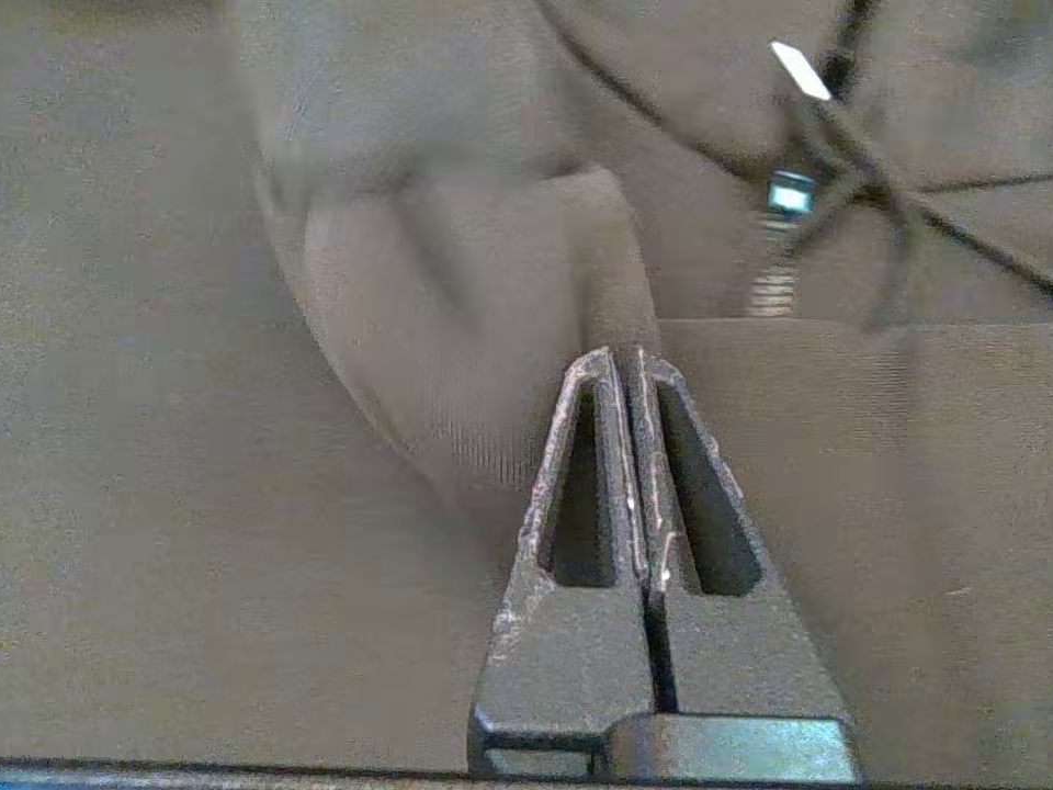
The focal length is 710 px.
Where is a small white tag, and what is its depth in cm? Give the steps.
Position in the image: (797, 68)
Endpoints: (778, 40), (823, 102)
Apparent size = √((823 - 778)² + (102 - 40)²) = 77 px
Actual size ≈ 2.4 cm
Depth = focal length · actual size / apparent size = 710 · 2.4 / 77 = 22.1 cm
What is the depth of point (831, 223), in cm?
21.2
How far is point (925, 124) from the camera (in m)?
0.219
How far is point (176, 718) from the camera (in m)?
0.171
